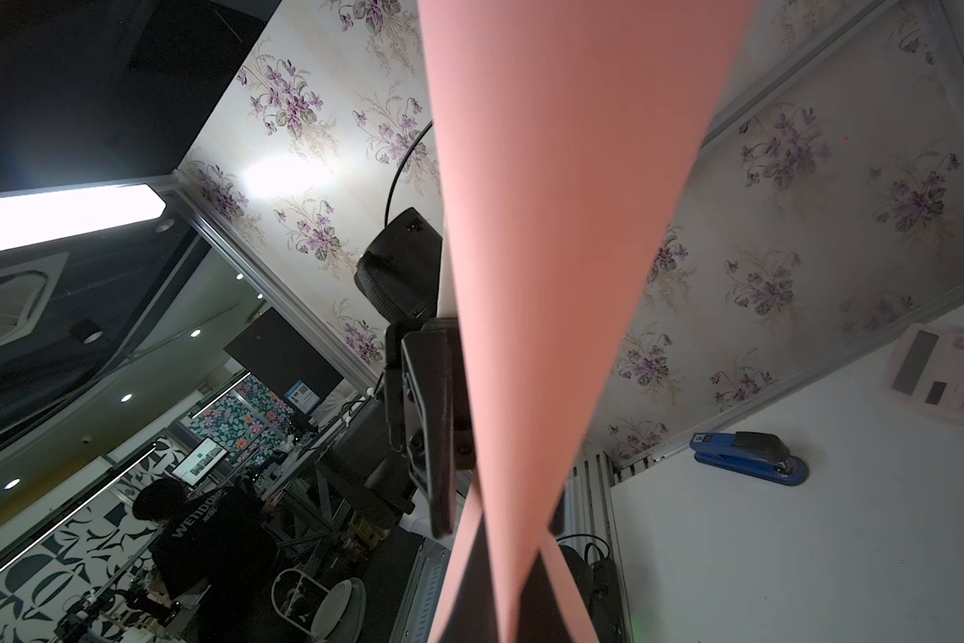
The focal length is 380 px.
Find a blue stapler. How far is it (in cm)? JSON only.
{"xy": [755, 454], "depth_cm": 52.2}
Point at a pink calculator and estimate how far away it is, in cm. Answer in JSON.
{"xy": [941, 357], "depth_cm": 46.2}
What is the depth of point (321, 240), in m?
0.70
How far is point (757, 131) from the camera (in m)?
0.56
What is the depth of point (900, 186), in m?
0.55
